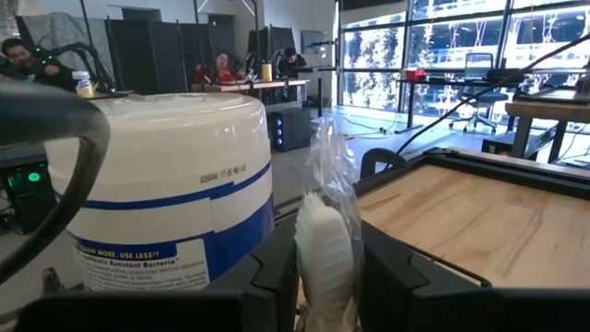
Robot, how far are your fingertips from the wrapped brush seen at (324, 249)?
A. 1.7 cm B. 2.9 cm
B
